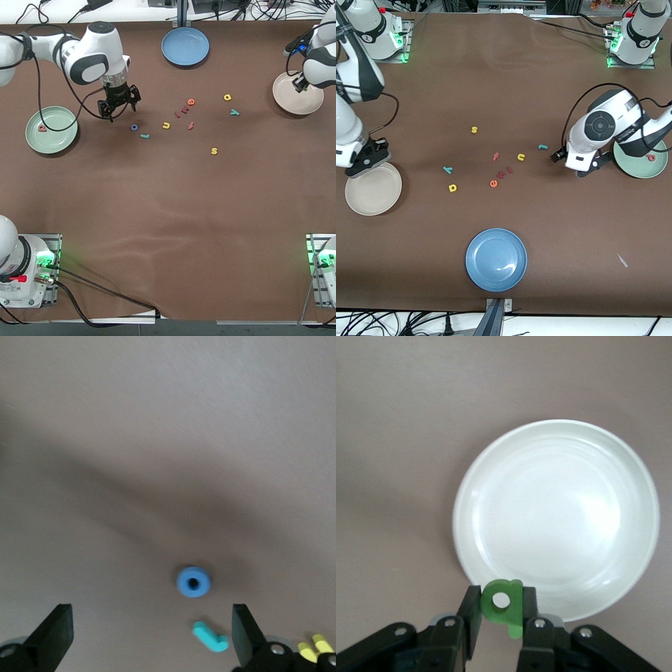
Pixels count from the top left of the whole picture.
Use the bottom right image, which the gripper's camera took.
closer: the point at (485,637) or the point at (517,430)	the point at (517,430)
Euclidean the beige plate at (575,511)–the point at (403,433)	0.188 metres
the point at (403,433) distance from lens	0.269 metres
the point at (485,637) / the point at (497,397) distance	0.253 metres
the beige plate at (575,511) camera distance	0.275 metres
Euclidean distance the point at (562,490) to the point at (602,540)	0.068 metres
